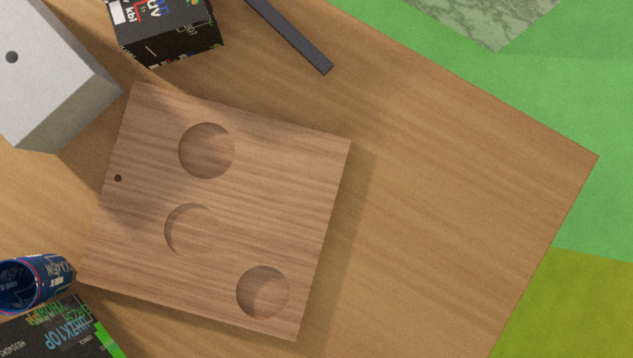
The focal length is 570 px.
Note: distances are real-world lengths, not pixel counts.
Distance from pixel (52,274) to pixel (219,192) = 5.1in
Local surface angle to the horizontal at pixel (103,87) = 90 deg
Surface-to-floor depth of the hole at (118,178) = 0.3in
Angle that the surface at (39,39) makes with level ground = 0 deg
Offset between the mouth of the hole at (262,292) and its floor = 0.3in
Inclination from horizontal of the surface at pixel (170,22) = 0 deg
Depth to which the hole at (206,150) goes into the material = 0.3in
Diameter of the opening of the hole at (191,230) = 1.6in
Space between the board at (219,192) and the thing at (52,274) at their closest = 0.2in
